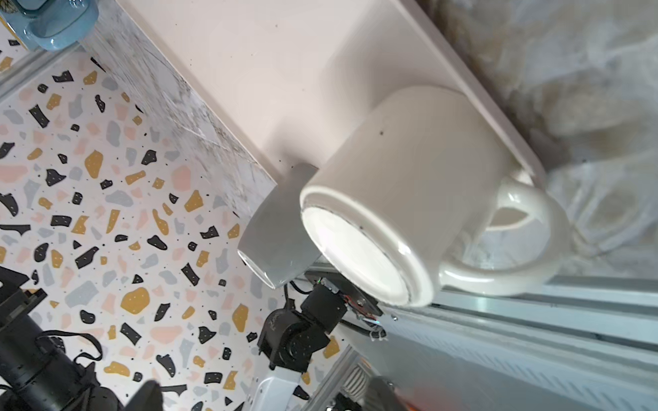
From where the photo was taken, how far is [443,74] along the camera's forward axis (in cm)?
17.1

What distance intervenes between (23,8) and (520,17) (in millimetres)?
452

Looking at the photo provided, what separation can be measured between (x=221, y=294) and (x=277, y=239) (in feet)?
1.869

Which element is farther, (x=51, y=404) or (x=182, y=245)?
(x=182, y=245)

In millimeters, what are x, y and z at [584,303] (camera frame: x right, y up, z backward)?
(146, -54, -233)

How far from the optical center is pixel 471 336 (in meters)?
0.354

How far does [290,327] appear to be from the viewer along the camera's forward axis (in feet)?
1.646

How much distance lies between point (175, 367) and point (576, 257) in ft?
2.616

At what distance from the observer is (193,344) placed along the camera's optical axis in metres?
0.762

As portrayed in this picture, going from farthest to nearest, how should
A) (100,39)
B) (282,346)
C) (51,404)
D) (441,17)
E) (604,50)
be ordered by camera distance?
(100,39) > (282,346) > (51,404) > (441,17) > (604,50)

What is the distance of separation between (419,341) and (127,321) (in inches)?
24.99

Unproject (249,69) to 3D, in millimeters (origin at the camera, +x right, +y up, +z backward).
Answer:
(-71, 111, -283)

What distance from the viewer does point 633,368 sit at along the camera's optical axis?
0.239m

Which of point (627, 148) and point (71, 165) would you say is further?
point (71, 165)

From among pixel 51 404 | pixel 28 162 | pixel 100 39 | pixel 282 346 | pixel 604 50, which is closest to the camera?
pixel 604 50

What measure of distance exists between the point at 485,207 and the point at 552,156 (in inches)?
1.45

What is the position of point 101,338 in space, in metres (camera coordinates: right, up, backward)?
(-0.523, -0.289, -0.686)

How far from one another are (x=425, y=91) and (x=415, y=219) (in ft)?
0.215

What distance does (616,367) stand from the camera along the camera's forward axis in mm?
249

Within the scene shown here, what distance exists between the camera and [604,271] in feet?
0.674

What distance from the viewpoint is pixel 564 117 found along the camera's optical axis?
159mm

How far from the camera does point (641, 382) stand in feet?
0.803

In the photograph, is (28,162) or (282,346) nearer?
(282,346)
